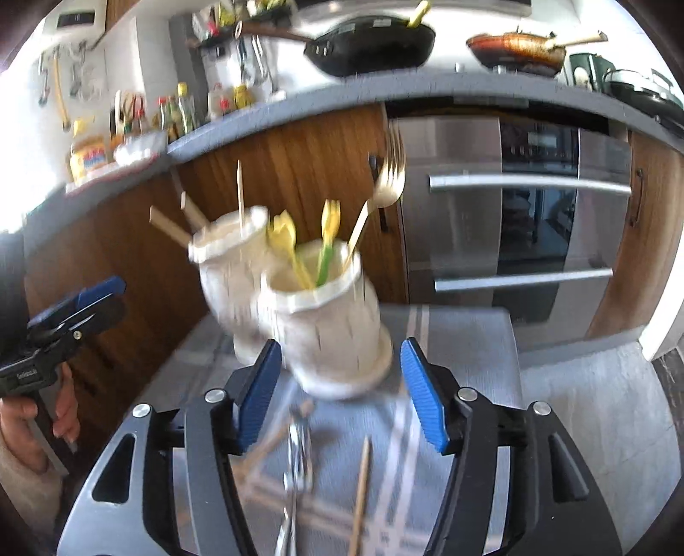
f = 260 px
<question>Distance from camera to the steel oven at (x=531, y=223) minus distance to the grey striped cloth at (x=462, y=343): what is it?</question>
<answer>About 16.9 cm</answer>
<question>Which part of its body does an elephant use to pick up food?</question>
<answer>Its trunk</answer>
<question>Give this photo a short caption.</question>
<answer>Robot gripper facing utensil holders in a kitchen</answer>
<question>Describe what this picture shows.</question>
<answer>A black gripper with blue pads points at white pots of utensils on a grey striped cloth, with wooden cabinets, a steel appliance and a counter holding pans behind them.</answer>
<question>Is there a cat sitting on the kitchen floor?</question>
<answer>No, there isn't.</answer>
<question>how far away is the gold fork at (x=387, y=180) from the camera in this shot</question>
<answer>About 18.0 cm</answer>
<question>Depth reading at the metal utensil at (x=298, y=467)?</question>
<answer>About 17.7 cm</answer>
